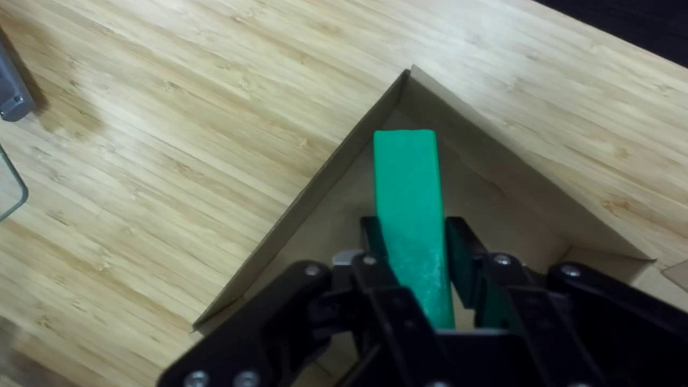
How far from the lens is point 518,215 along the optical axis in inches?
10.30

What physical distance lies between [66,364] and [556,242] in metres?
0.35

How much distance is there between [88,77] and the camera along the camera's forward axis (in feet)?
0.94

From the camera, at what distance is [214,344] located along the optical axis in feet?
0.29

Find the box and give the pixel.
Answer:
[510,172]

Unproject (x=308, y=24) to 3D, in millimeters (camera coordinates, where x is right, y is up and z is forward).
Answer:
(-25, 119, 273)

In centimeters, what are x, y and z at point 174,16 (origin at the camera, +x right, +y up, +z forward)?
(-12.0, 12.7, 28.1)

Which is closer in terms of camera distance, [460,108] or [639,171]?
[460,108]

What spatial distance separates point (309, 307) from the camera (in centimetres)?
11.0

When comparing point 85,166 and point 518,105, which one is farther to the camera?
point 85,166

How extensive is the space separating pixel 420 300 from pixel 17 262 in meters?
0.30

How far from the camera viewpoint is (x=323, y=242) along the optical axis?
0.27 m

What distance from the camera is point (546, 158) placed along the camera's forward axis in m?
0.26

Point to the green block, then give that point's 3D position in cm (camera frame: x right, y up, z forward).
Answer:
(408,177), at (2.8, 0.8, 17.1)

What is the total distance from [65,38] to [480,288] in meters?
0.33

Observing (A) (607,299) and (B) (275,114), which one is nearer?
(A) (607,299)

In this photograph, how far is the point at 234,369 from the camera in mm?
83

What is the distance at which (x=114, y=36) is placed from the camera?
28.5cm
